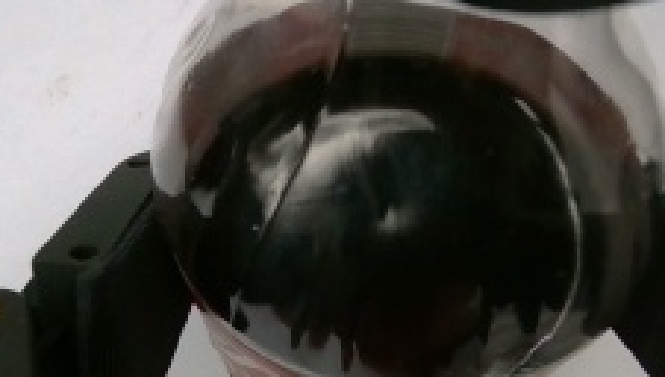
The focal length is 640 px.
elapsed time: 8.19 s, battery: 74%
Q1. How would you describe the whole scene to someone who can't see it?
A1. A glossy, see-through rounded object fills most of the view, with a dark centre, bright reflections and some reddish tones. Black parts, probably from a gripper, show at the edges. The background is pale and the picture is rather blurry.

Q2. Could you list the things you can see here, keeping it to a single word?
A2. Object

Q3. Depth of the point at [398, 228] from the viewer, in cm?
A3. 6.4

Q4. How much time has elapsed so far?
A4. 8.19 s

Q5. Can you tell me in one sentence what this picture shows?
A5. A blurry close-up of a clear, shiny, rounded object that looks dark in the middle, with black gripper-like parts beside it and a pale background.

